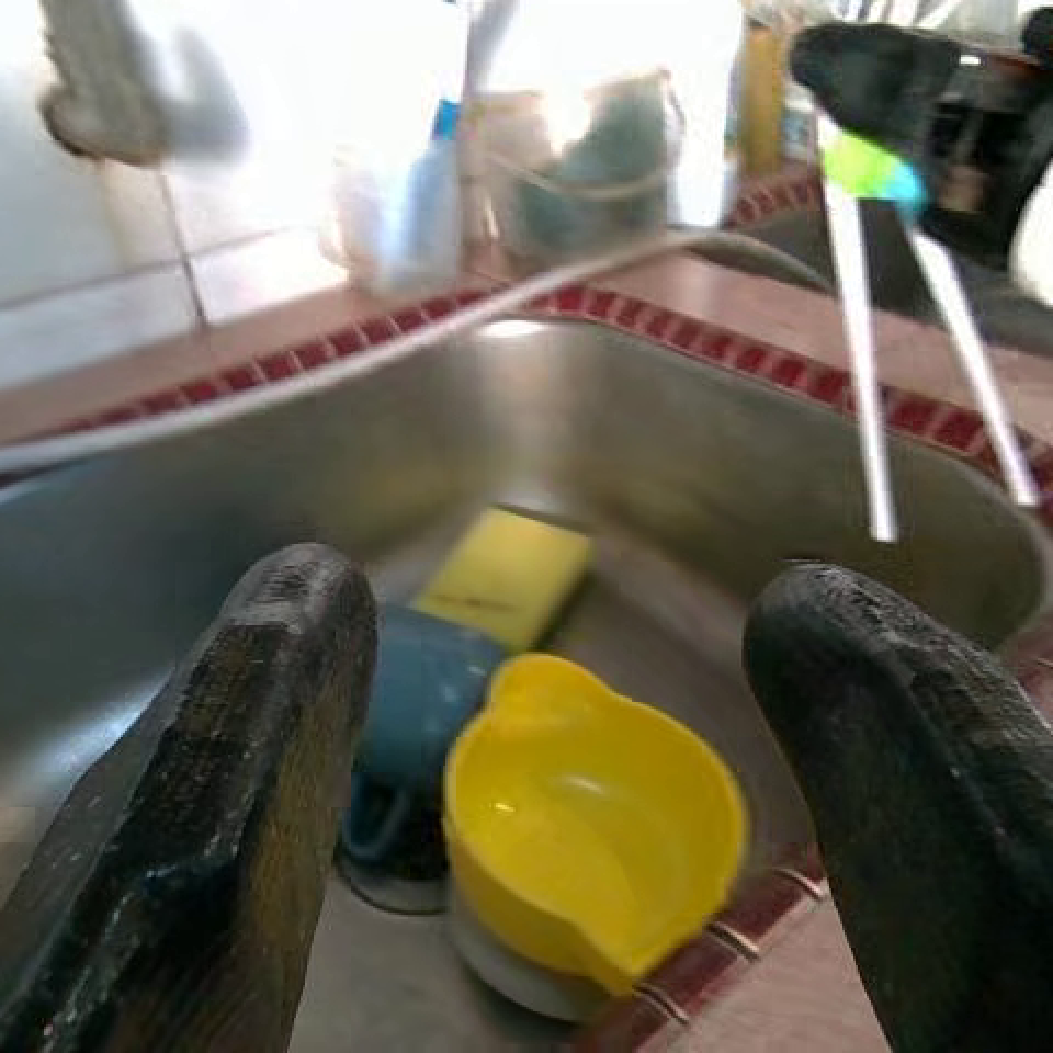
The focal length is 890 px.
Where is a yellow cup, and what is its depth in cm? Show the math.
Location: (593, 823)
Edges: (491, 988), (657, 712)
Span in pixels = sqrt((657 - 491)^2 + (988 - 712)^2) = 322 px
Real span: about 11.8 cm
Distance from the camera = focal length * real span / span in pixels = 890 * 11.8 / 322 = 32.6 cm
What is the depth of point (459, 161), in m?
0.459
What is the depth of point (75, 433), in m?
0.385
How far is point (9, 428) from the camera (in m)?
0.392
